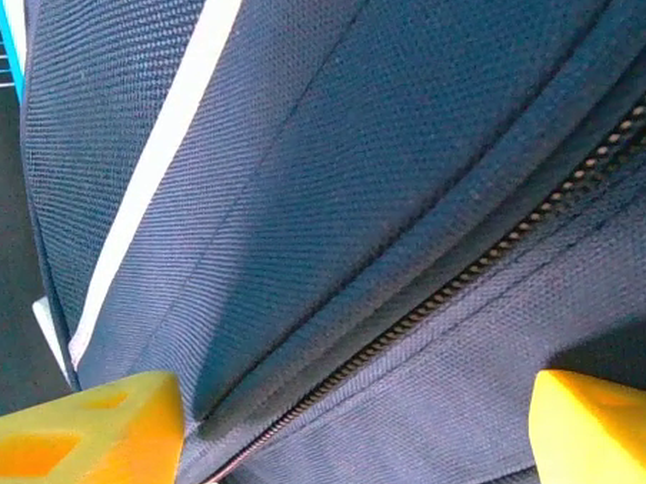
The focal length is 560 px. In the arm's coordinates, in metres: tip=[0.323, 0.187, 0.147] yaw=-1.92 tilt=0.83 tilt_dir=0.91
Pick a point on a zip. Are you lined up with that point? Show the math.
Zip: at (575, 186)
Going straight down, the gripper lands at: (400, 373)
Error right in the image ≈ 0.028 m
Error up in the image ≈ 0.039 m
Image right, in the arm's axes = (cos(yaw), sin(yaw)) = (cos(-1.92), sin(-1.92)) = (-0.342, -0.940)
Image up, in the arm's axes = (-sin(yaw), cos(yaw)) = (0.940, -0.342)
Move = error right · image right + error up · image up = 0.028 · (-0.342, -0.940) + 0.039 · (0.940, -0.342) = (0.027, -0.040) m
Target = tip + move = (0.323, 0.187) + (0.027, -0.040) = (0.350, 0.147) m
Distance to move = √(0.027² + (-0.040)²) = 0.048 m
Lined up (within 0.02 m)? 0.048 ≥ 0.02, so no
